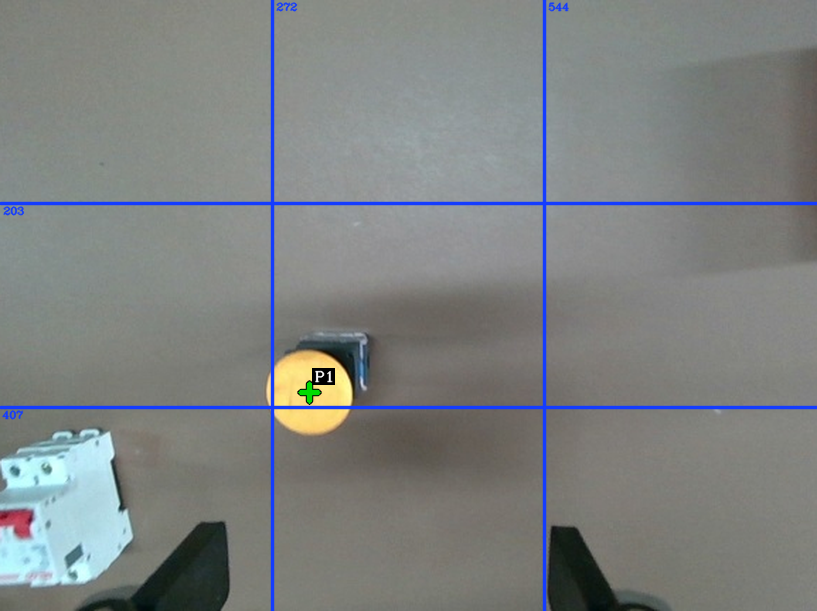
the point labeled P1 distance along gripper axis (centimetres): 8.7
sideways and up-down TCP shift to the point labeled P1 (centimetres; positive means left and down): (4.3, -2.7)
